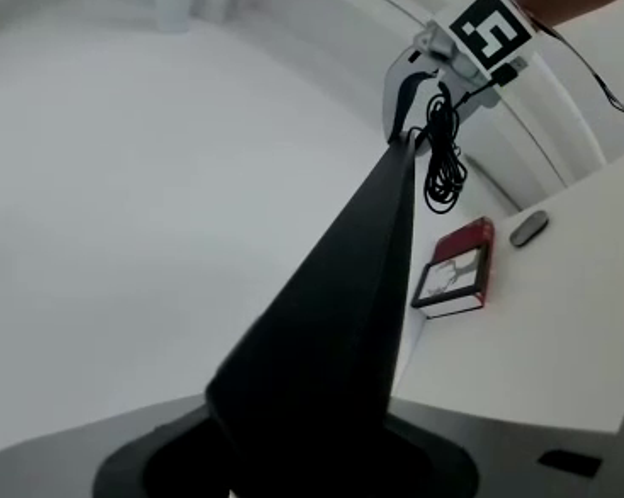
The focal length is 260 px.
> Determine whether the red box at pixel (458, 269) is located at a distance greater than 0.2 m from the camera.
yes
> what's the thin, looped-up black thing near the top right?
it's a bundled black cable.
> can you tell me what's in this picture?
a wrist camera view of a dark gripper part in front of pale surfaces, with a bundled cable, a black and white square marker, a red boxy item with a dark-framed picture, and a small grey rounded object.
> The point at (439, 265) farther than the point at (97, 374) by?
0.36 m
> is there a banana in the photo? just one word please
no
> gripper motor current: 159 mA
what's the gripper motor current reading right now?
the gripper motor current is 159 mA.
